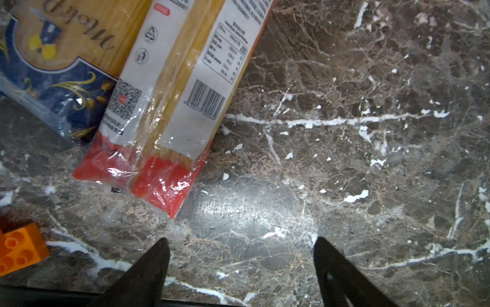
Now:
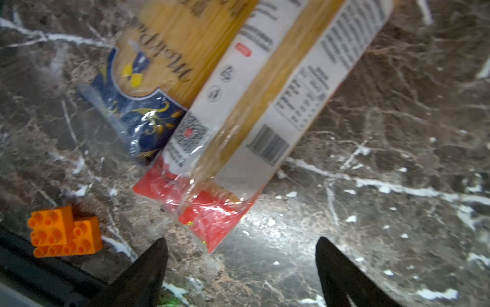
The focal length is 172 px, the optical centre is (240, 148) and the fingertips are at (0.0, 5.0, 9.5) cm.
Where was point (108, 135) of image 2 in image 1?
[28, 128]
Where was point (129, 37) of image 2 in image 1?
[29, 5]
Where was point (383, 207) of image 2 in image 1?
[310, 140]
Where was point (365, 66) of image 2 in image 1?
[277, 25]
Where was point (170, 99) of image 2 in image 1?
[96, 69]
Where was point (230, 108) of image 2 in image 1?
[160, 67]
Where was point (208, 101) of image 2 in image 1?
[136, 64]
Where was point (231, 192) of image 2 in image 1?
[180, 153]
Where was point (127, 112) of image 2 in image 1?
[45, 88]
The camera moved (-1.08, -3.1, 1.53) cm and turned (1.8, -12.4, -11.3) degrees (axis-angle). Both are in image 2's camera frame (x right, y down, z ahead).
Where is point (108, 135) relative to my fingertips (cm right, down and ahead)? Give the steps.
Same point in image 1: (28, 128)
Lens distortion: small
With the camera's turn undone = (28, 128) rotated by (-1.8, 12.4, 11.3) degrees = (109, 107)
Parallax in y = 107 - 135 = -28 px
Pixels from centre = 107 - 148 = -41 px
Depth = (focal length * move down - pixels from centre * move ahead) / parallax = (172 * (-3.1) - (-41) * 1.53) / (-28) = (-533.2 - (-62.73)) / (-28) = -470.47 / (-28) = 16.8 cm
Right of the camera = (x - centre x) * depth / focal length = (108 - 240) * 16.8 / 172 = -12.9 cm
Down from the camera = (y - centre y) * depth / focal length = (135 - 148) * 16.8 / 172 = -1.3 cm
From the fingertips = (right, down, depth) - fingertips = (-12.9, -1.3, 16.8) - (0.0, 5.0, 9.5) = (-12.9, -6.3, 7.3) cm
Would the fingertips close on that exact spot? no
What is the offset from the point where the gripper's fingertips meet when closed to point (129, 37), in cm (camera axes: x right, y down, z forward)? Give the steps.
Same point in image 1: (29, 5)
Lens distortion: small
With the camera's turn undone = (29, 5) rotated by (-1.8, 12.4, 11.3) degrees = (130, 11)
Parallax in y = 11 - 37 = -26 px
Pixels from centre = 11 - 148 = -137 px
Depth = (focal length * move down - pixels from centre * move ahead) / parallax = (172 * (-3.1) - (-137) * 1.53) / (-26) = (-533.2 - (-209.61)) / (-26) = -323.59 / (-26) = 12.4 cm
Right of the camera: about -8.0 cm
Down from the camera: about -7.5 cm
From the fingertips = (right, down, depth) - fingertips = (-8.0, -7.5, 12.4) - (0.0, 5.0, 9.5) = (-8.0, -12.5, 2.9) cm
Would the fingertips close on that exact spot? no
